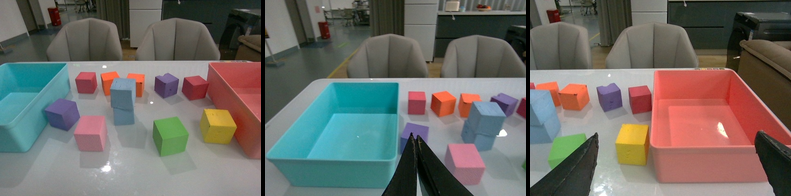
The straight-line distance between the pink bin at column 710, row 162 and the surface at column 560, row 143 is 0.29m.
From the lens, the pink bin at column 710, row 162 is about 0.33m away.
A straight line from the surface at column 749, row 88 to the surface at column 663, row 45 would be 0.65m long.
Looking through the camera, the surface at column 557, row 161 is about 0.35m away.
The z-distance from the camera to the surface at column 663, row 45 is 1.04m.
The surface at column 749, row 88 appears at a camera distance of 0.48m.
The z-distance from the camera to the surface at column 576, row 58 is 1.01m.
